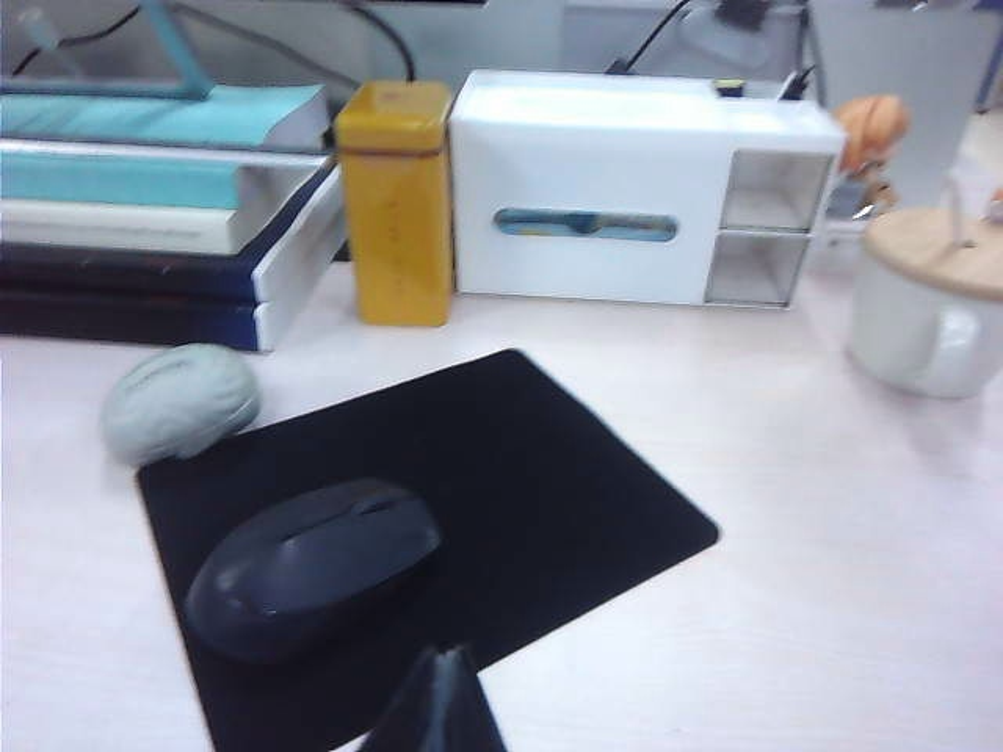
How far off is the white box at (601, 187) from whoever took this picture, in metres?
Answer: roughly 0.450 m
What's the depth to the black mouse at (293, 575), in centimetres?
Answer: roughly 26.3 cm
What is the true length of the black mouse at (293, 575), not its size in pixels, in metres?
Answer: roughly 0.098 m
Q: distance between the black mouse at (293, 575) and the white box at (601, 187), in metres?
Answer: roughly 0.301 m
